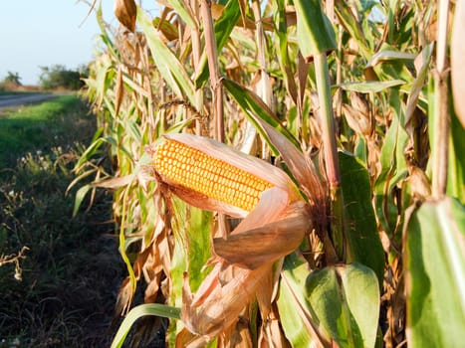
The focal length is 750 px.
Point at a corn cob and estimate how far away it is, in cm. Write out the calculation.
Location: (207, 175)
Endpoints: (153, 153), (260, 196)
Size in pixels = √((260 - 153)² + (196 - 153)²) = 115 px
Physical size ≈ 13.5 cm
Depth = focal length × physical size / size in pixels = 750 × 13.5 / 115 = 88.0 cm
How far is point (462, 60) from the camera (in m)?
0.605
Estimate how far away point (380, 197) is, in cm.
108.5
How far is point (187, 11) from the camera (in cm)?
102.2
